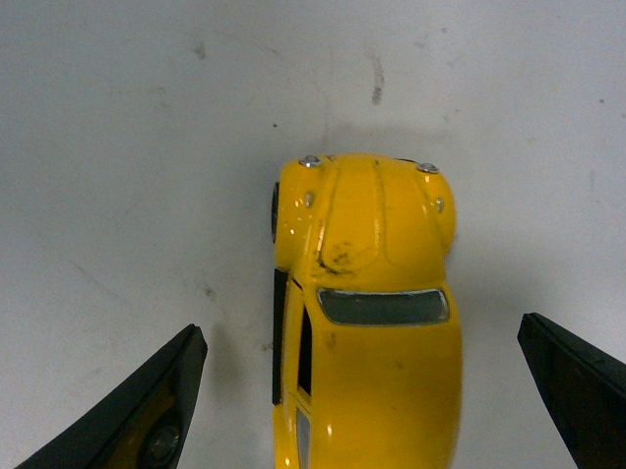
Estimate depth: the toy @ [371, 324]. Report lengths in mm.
80 mm
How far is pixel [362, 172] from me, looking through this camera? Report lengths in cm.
9.1 cm
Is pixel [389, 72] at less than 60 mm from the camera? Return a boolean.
false
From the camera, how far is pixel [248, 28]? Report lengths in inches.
4.7 in
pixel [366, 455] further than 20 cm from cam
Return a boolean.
false
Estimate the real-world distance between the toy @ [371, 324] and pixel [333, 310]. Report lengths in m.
0.008 m
